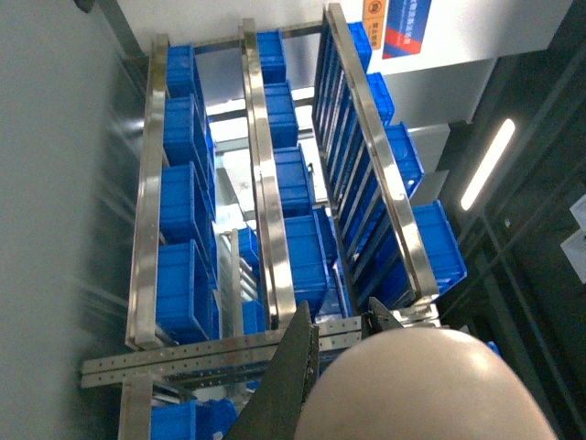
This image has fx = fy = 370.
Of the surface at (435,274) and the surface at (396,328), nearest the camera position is the surface at (396,328).
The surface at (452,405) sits 6 cm from the camera.
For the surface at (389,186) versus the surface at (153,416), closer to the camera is the surface at (153,416).
